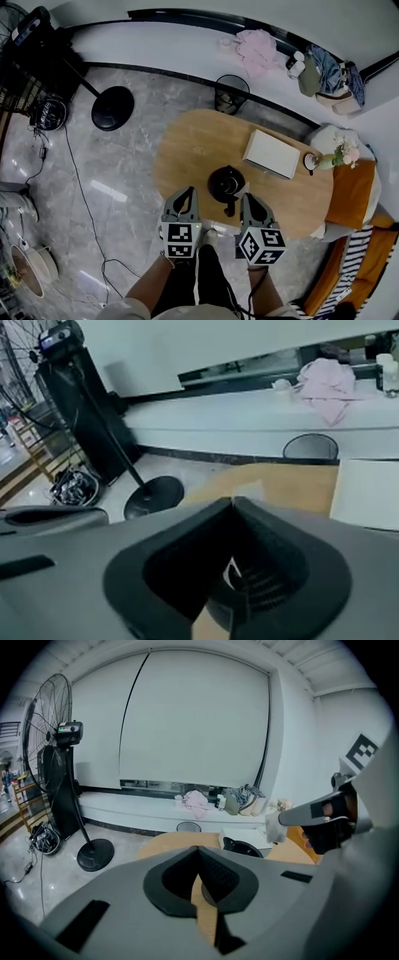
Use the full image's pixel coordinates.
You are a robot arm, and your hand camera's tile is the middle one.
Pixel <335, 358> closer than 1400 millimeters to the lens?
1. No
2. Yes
2. Yes

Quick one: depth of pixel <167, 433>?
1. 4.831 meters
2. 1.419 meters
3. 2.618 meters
2. 1.419 meters

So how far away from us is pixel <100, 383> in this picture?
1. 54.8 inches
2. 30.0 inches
1. 54.8 inches

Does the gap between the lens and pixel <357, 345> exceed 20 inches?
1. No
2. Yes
2. Yes

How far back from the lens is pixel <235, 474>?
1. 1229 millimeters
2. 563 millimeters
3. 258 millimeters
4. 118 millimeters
2. 563 millimeters

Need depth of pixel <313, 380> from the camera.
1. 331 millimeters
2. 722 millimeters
2. 722 millimeters

